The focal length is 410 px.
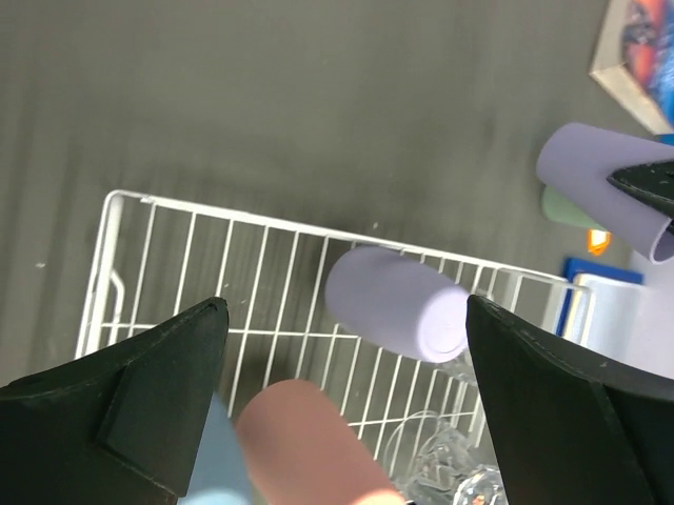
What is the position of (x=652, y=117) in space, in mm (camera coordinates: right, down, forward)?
(461, -202, 605)

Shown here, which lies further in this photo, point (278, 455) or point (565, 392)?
point (278, 455)

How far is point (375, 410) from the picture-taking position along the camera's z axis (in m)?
0.443

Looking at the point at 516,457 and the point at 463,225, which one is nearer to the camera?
the point at 516,457

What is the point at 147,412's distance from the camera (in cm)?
9.3

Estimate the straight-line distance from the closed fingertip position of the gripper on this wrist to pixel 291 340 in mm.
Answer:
248

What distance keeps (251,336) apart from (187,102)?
0.653 ft

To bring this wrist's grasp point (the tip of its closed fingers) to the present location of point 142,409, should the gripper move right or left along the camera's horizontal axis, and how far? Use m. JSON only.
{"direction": "left", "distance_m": 0.045}

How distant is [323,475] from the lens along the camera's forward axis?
0.245 m

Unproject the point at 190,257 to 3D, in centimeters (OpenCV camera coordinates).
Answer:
(-12.2, 0.3, 32.8)

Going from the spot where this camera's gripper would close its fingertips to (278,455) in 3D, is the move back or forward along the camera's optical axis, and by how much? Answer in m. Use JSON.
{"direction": "forward", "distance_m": 0.120}

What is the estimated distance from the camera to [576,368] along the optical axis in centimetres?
8.1

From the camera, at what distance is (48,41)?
264 mm

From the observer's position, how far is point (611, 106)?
1.902 feet

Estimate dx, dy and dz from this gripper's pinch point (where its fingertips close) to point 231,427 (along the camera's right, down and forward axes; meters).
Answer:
(-0.075, 0.098, 0.125)

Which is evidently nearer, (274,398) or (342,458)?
(342,458)

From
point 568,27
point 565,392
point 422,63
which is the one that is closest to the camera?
point 565,392

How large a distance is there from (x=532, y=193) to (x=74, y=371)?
1.772 ft

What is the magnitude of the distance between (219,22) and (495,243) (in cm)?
37.8

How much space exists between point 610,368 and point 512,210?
0.461 m

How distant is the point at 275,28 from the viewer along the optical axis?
33.3 centimetres

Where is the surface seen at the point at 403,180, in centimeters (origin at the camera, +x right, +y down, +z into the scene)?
(6.3, -7.4, 42.0)

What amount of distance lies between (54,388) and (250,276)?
28.7 cm

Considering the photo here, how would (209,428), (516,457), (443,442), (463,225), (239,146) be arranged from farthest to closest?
(463,225), (443,442), (239,146), (209,428), (516,457)

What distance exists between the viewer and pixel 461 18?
0.425 meters

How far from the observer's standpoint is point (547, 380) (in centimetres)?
8.7

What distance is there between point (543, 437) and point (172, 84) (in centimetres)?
32.0
